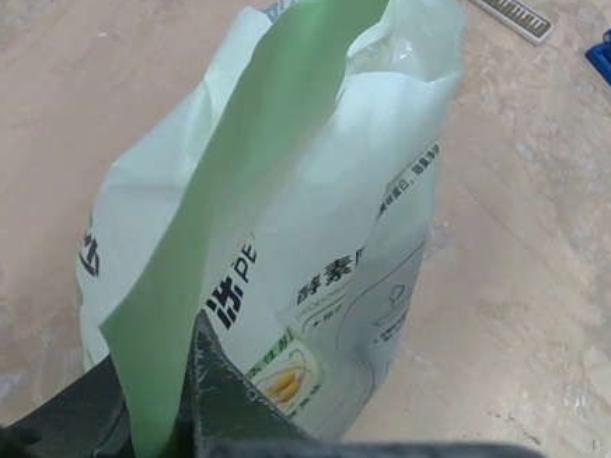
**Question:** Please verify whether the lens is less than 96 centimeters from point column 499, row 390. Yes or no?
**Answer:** Yes.

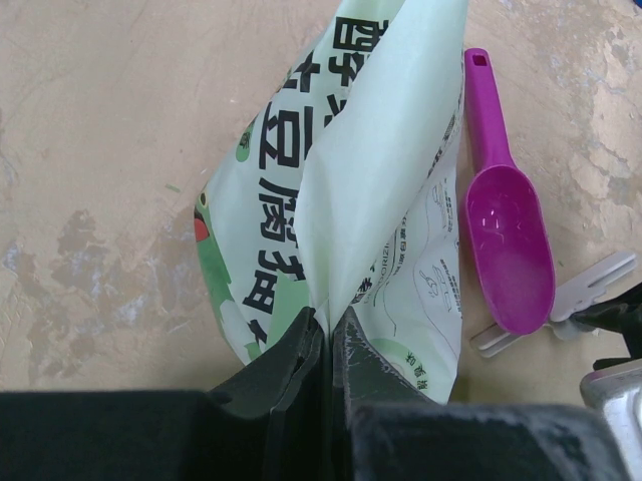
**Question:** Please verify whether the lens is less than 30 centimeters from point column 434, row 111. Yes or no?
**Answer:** Yes.

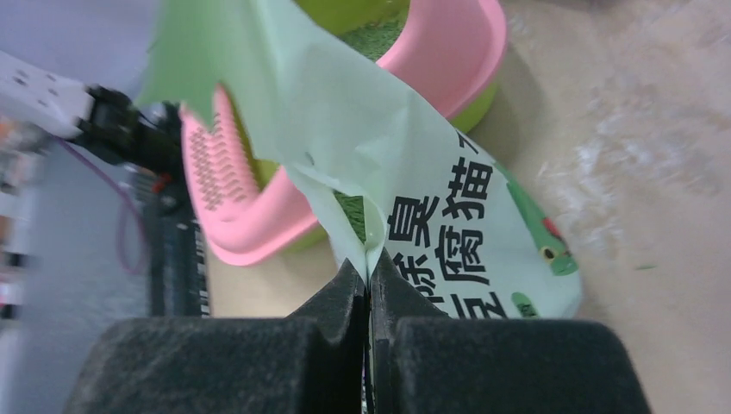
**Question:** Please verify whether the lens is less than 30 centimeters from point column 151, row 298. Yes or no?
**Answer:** No.

